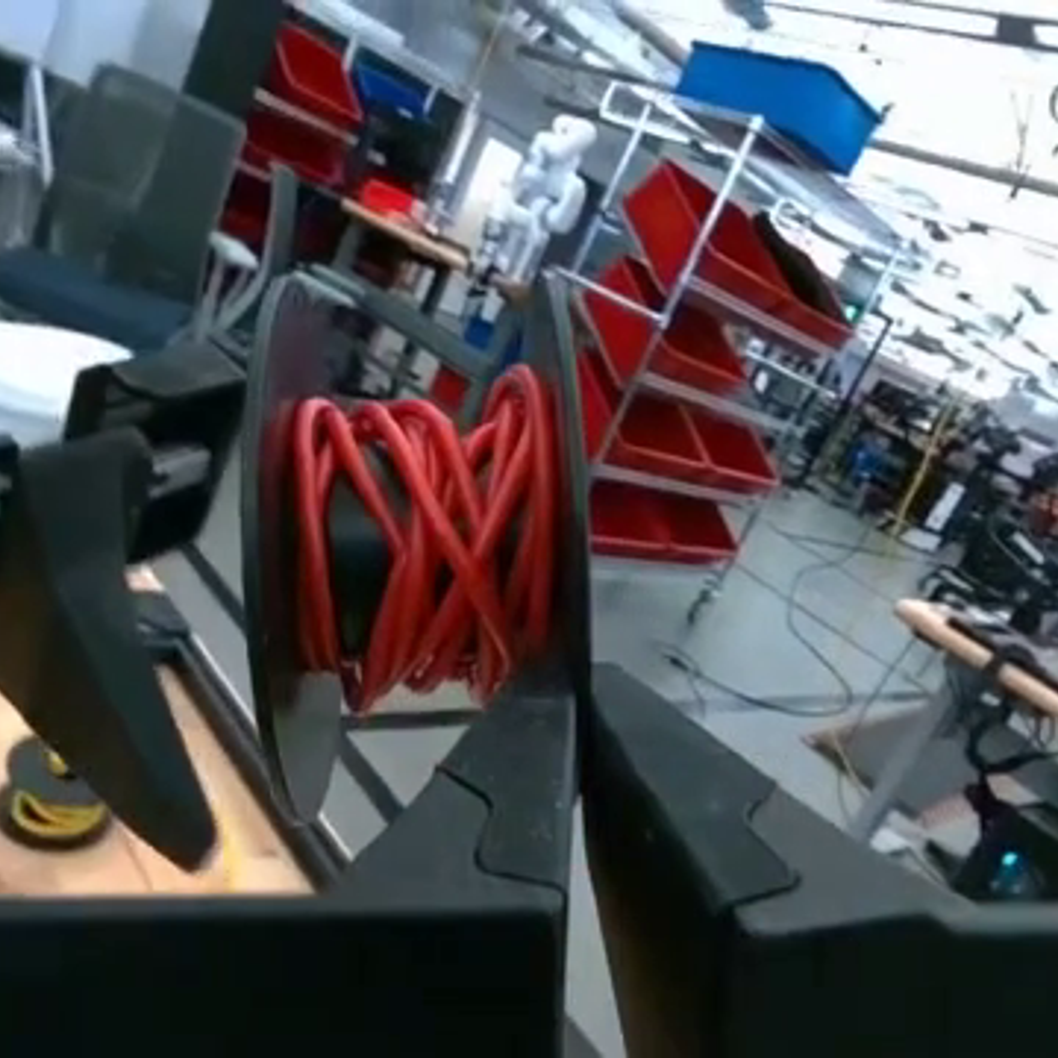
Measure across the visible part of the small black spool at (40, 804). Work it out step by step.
Actual size ≈ 5.9 cm
Endpoints: (6, 770), (81, 845)
Size in pixels = √((81 - 6)² + (845 - 770)²) = 106 px
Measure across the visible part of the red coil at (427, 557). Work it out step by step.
Actual size ≈ 3.6 cm
Endpoints: (424, 400), (430, 685)
Size in pixels = √((430 - 424)² + (685 - 400)²) = 285 px
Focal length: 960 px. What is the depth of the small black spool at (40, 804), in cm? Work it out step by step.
Depth = focal length × actual size / size in pixels = 960 × 5.9 / 106 = 53.4 cm
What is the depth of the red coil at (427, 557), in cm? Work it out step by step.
Depth = focal length × actual size / size in pixels = 960 × 3.6 / 285 = 12.1 cm
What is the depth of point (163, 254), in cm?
291.6
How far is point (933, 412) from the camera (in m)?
4.790
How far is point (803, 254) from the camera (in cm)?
332.4
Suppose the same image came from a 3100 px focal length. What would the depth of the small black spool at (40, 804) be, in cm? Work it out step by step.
Depth = focal length × actual size / size in pixels = 3100 × 5.9 / 106 = 172.5 cm
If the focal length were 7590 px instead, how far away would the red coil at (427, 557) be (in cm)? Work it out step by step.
Depth = focal length × actual size / size in pixels = 7590 × 3.6 / 285 = 95.9 cm
